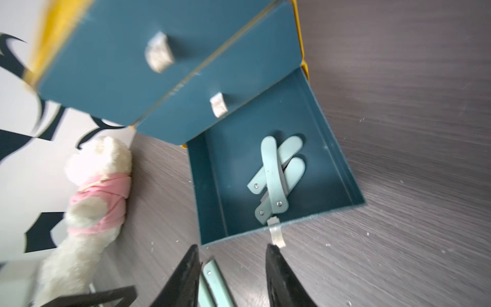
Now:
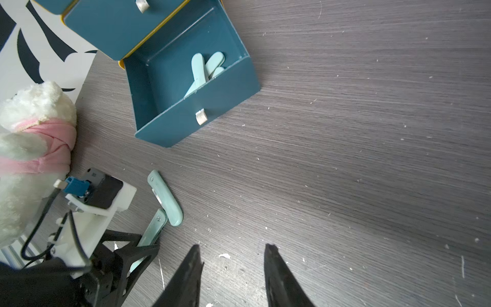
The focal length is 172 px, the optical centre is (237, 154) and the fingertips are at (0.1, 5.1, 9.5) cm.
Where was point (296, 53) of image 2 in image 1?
[416, 163]
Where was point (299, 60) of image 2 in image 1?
[422, 176]
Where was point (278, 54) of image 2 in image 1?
[384, 156]
